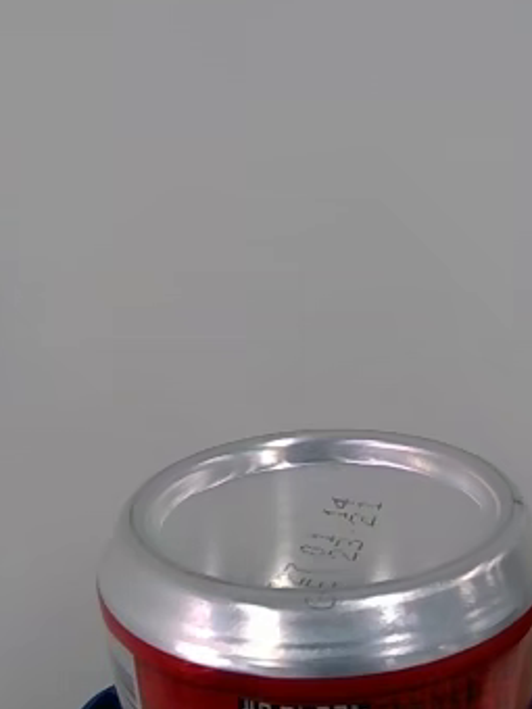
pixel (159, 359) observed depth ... 22.8 cm
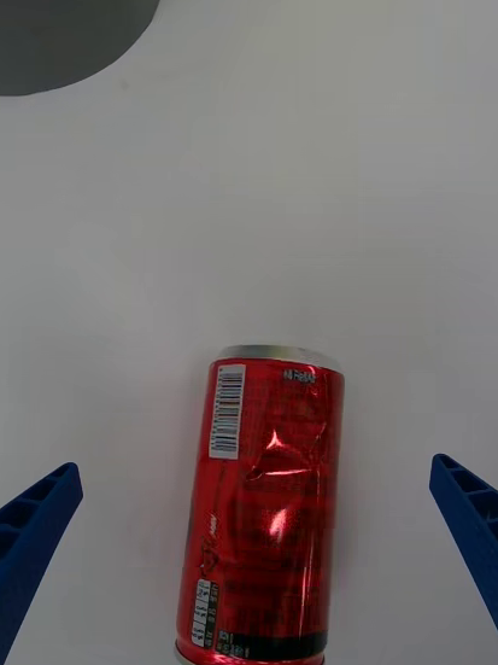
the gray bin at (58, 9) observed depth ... 20.9 cm
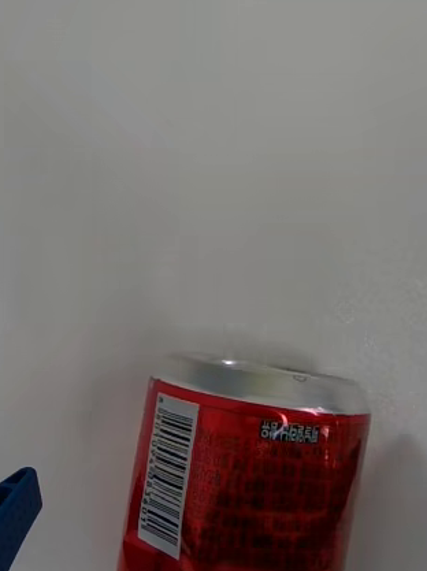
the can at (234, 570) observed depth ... 10.3 cm
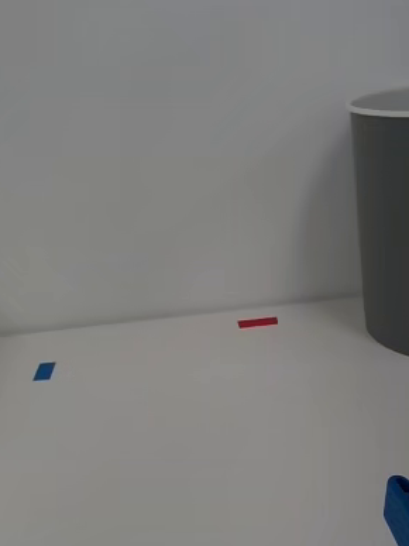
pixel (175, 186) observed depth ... 63.2 cm
